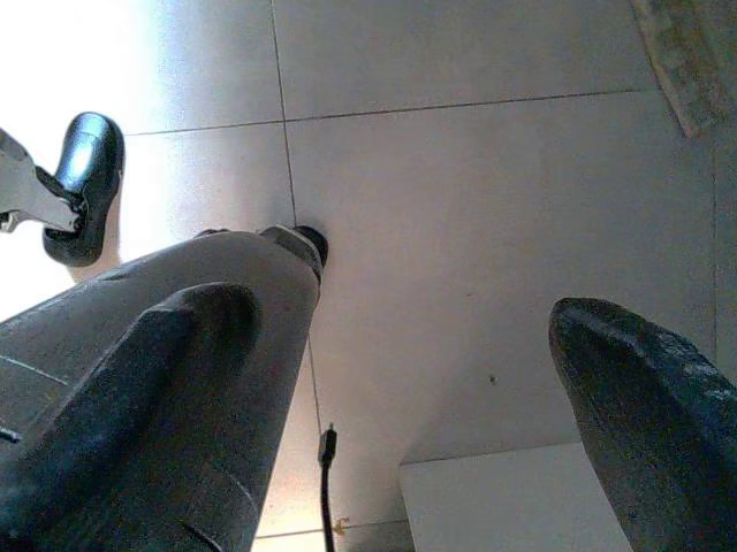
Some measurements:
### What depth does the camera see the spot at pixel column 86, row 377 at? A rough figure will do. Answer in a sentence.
The depth of the spot at pixel column 86, row 377 is 66 millimeters.

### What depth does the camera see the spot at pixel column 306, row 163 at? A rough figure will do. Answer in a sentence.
The depth of the spot at pixel column 306, row 163 is 585 millimeters.

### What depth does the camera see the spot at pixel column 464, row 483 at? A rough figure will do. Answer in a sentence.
The depth of the spot at pixel column 464, row 483 is 619 millimeters.

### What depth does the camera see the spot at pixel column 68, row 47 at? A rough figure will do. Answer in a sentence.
The depth of the spot at pixel column 68, row 47 is 551 millimeters.

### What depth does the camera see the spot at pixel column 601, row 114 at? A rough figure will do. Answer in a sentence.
The depth of the spot at pixel column 601, row 114 is 600 millimeters.

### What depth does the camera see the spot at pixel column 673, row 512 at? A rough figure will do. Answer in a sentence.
The depth of the spot at pixel column 673, row 512 is 65 millimeters.

